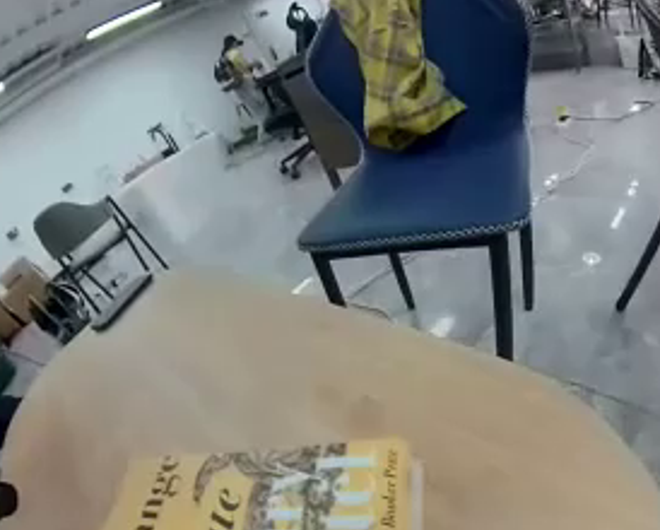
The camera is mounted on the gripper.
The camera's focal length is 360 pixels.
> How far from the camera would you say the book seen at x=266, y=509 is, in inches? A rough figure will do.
7 in.
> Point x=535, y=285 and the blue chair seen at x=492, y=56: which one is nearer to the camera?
The blue chair seen at x=492, y=56.
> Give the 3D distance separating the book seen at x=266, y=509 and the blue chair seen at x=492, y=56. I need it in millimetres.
796 mm.
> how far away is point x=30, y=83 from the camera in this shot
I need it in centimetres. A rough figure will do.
407 cm.
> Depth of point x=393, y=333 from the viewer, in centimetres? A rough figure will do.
30 cm.
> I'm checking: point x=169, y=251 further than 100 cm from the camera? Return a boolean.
True
